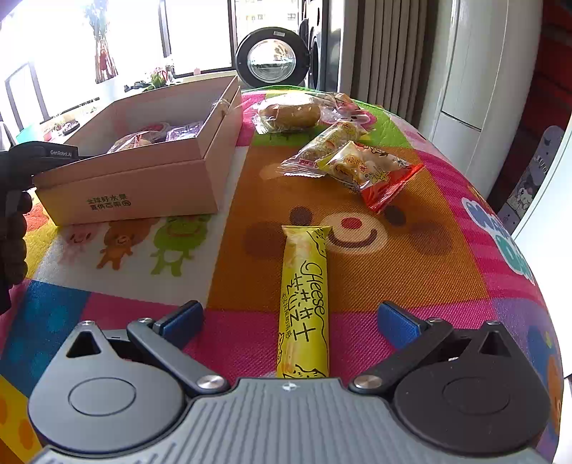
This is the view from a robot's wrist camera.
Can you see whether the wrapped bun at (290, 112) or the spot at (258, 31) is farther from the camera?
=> spot at (258, 31)
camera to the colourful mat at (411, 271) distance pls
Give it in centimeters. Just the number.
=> 16.9
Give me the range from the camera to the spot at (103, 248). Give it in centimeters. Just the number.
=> 19.1
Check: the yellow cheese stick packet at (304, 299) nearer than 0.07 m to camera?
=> nope
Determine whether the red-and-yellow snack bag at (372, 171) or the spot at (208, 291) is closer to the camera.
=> spot at (208, 291)
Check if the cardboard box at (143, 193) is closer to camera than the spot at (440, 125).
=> yep
